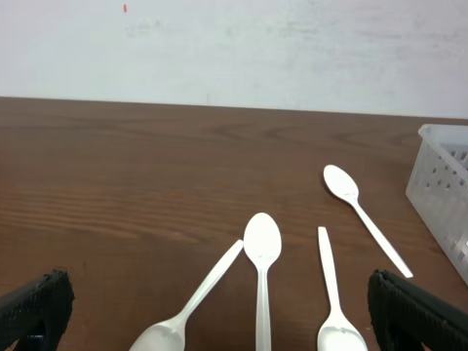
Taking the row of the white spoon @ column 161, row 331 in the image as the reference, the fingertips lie above it.
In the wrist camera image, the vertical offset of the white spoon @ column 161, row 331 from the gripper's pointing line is 0.140 m down.
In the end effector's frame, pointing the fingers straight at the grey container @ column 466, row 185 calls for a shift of 0.222 m right and 0.058 m down.
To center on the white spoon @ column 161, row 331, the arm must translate left.
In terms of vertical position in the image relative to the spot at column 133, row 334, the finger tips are further up.
